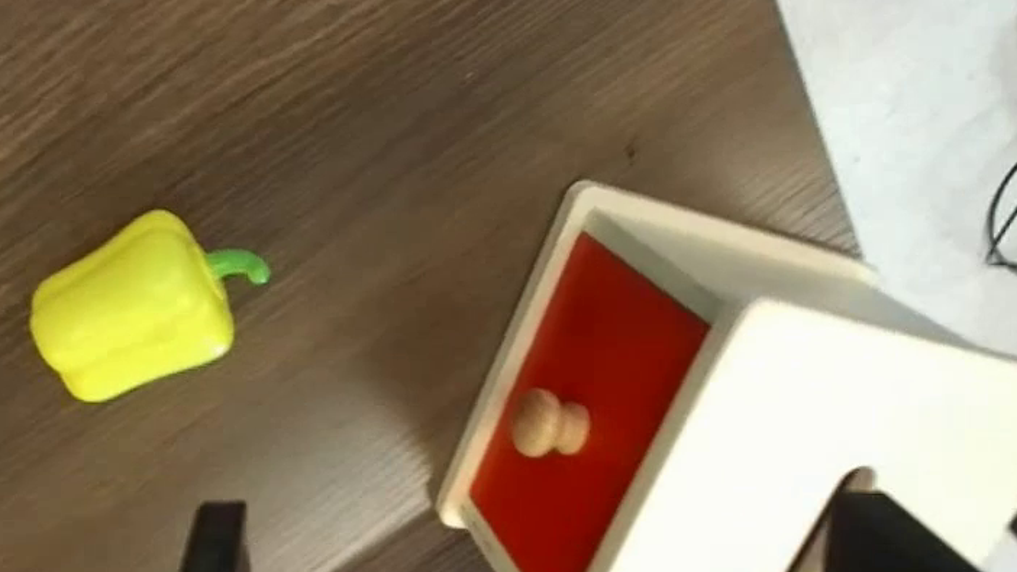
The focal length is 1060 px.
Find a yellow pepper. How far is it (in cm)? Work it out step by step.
Location: (134, 317)
Edges: (55, 370), (231, 251)
Apparent size = √((231 - 55)² + (370 - 251)²) = 212 px
Physical size ≈ 6.7 cm
Distance from the camera = focal length × physical size / apparent size = 1060 × 6.7 / 212 = 33.5 cm
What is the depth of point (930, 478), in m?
0.324
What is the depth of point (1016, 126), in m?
1.328
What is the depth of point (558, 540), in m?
0.351
